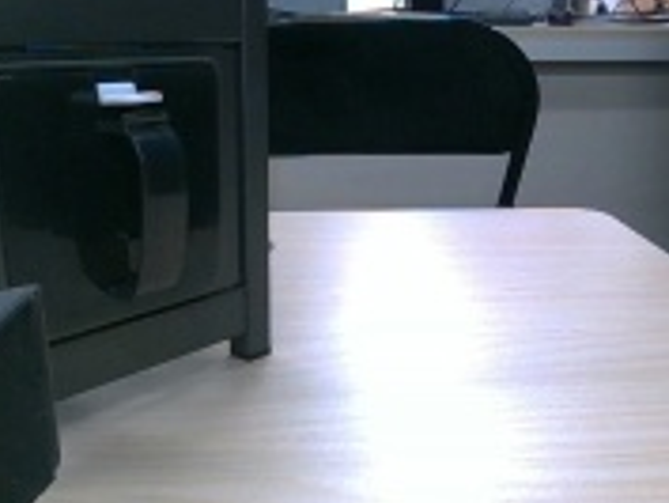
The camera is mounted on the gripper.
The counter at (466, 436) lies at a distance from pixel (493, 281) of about 9.6 cm.
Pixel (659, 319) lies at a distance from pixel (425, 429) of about 8.9 cm.
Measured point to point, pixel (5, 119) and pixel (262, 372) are 7.7 cm apart.
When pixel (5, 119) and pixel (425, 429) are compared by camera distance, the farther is pixel (425, 429).
